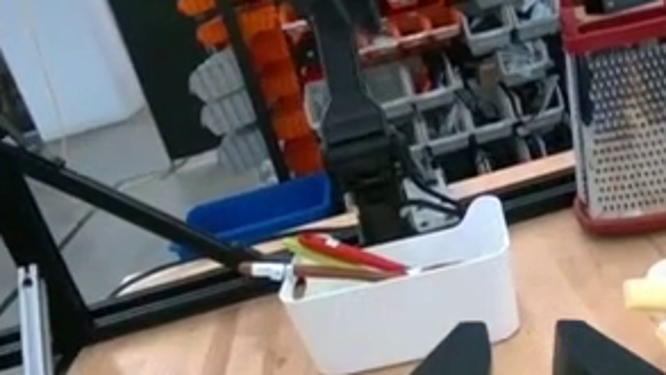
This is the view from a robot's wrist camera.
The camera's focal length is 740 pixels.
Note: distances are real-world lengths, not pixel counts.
range the spot at 296,112 to the spot at 178,362: 2.13 m.
range the spot at 164,82 to the spot at 503,67: 2.77 m.
range the spot at 60,142 to the spot at 17,226: 4.89 m.
the spot at 503,67 or the spot at 296,112 farther away: The spot at 296,112.
farther target (the spot at 178,362, the spot at 514,119): The spot at 514,119.
the spot at 17,226 camera distance: 0.81 m.
farther target (the spot at 60,142, the spot at 164,82): The spot at 60,142.
